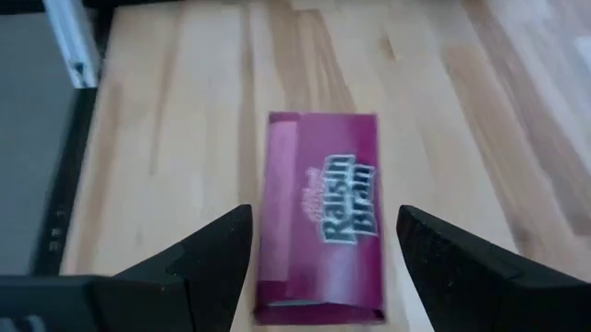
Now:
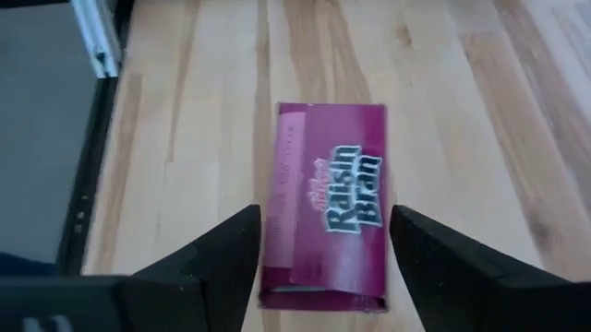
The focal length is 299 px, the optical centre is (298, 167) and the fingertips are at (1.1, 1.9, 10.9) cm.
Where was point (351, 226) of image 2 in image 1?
[347, 237]
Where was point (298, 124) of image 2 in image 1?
[290, 134]
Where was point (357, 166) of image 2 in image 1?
[351, 175]
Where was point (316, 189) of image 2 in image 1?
[310, 199]
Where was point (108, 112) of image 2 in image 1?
[86, 124]
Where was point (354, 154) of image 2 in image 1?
[347, 163]
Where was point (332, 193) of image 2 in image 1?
[327, 203]
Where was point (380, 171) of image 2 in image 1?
[374, 181]
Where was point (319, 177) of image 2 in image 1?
[312, 187]
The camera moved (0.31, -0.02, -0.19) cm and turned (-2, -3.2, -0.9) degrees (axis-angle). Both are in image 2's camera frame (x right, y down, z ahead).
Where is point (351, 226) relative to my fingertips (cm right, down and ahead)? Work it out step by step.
Same point in image 1: (347, 237)
Lens distortion: small
Without the rotation = (347, 237) rotated by (2, 3.2, 0.9) degrees = (363, 228)
Shift in x = 363 − 351 = 12 px
Pixels from centre = 363 − 298 = 65 px
Depth = (focal length × move right − pixels from centre × move ahead) ÷ shift = (299 × 0.31 − 65 × (-0.19)) ÷ 12 = (92.69 − (-12.35)) ÷ 12 = 105.04 ÷ 12 = 8.8 cm
Right of the camera = (x − centre x) × depth ÷ focal length = (351 − 298) × 8.8 ÷ 299 = 1.6 cm
Down from the camera = (y − centre y) × depth ÷ focal length = (226 − 167) × 8.8 ÷ 299 = 1.7 cm
Offset = (right, down, depth) − fingertips = (1.6, 1.7, 8.8) − (1.1, 1.9, 10.9) = (0.5, -0.2, -2.1) cm
Between the fingers? yes
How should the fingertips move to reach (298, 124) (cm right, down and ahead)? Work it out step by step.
Same point in image 1: (290, 134)
Lens distortion: small
Without the rotation = (290, 134) rotated by (2, 3.2, 0.9) degrees = (307, 123)
Shift in x = 307 − 298 = 9 px, too small to triangulate
Depth by eye ≈ 10.5 cm
Right of the camera = (x − centre x) × depth ÷ focal length = (298 − 298) × 10.5 ÷ 299 = 0.0 cm
Down from the camera = (y − centre y) × depth ÷ focal length = (124 − 167) × 10.5 ÷ 299 = -1.5 cm
Offset = (right, down, depth) − fingertips = (0.0, -1.5, 10.5) − (1.1, 1.9, 10.9) = (-1.1, -3.4, -0.4) cm
Between the fingers? no
